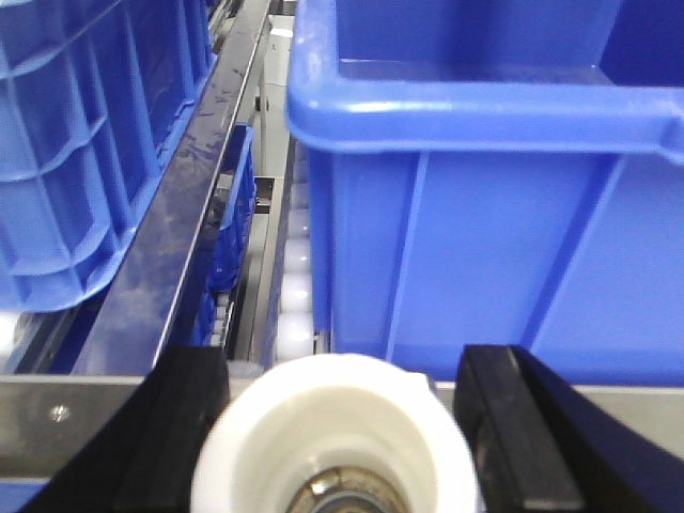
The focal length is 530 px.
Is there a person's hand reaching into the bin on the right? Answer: no
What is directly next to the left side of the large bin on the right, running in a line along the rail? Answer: a row of small white rollers
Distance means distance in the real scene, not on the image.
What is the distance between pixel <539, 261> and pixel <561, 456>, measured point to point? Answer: 15.8 cm
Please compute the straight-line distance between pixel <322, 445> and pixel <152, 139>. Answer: 33.1 cm
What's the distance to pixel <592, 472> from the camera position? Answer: 7.1 cm
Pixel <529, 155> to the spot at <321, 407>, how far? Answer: 12.8 cm
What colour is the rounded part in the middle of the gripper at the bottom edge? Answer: white
